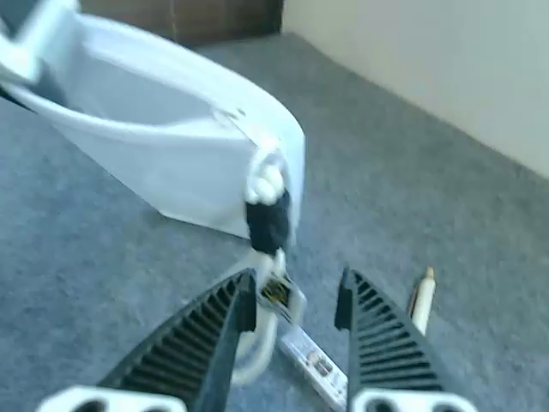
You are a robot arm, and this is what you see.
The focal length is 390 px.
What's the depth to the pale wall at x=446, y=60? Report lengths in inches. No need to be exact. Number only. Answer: 18
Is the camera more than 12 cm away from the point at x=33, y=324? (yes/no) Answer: yes
